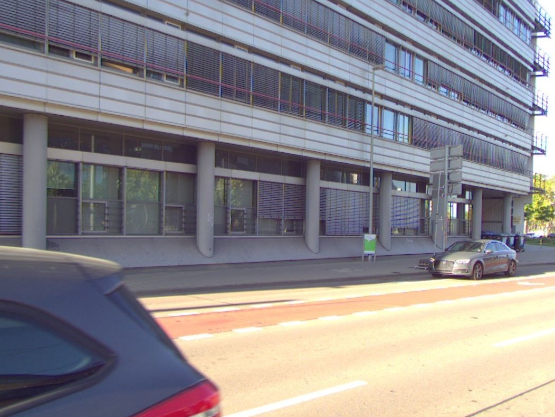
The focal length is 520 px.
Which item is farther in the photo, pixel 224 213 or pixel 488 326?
pixel 224 213

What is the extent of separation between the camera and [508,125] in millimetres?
37923

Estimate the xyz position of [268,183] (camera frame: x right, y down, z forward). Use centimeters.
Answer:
(-38, -96, 2149)

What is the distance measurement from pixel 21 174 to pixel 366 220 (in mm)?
16956

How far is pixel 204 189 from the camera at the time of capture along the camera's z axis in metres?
18.3

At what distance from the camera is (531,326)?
8657mm

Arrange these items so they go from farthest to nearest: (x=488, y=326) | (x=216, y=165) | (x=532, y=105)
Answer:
(x=532, y=105) > (x=216, y=165) > (x=488, y=326)

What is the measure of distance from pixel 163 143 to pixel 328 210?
9307 mm

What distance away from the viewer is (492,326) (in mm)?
8643

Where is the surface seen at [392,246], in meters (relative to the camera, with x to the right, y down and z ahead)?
(5.91, 1.88, 27.16)

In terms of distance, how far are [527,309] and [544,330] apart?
7.93ft

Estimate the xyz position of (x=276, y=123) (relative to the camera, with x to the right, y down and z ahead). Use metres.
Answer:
(-0.04, -3.10, 20.14)

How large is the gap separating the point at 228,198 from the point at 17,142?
794cm

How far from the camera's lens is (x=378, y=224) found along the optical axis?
2745 centimetres

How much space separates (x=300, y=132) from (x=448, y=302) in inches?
432

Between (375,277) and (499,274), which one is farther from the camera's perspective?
(499,274)

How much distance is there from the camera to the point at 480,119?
34.1 m

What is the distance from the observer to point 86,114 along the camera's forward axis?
14.7m

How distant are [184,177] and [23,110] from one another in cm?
623

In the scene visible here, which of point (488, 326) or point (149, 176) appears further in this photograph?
point (149, 176)

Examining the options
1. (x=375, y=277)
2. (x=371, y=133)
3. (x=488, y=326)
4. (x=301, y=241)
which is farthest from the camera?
(x=371, y=133)

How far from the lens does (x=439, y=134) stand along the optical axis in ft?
99.1

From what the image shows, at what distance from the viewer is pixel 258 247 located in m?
20.4
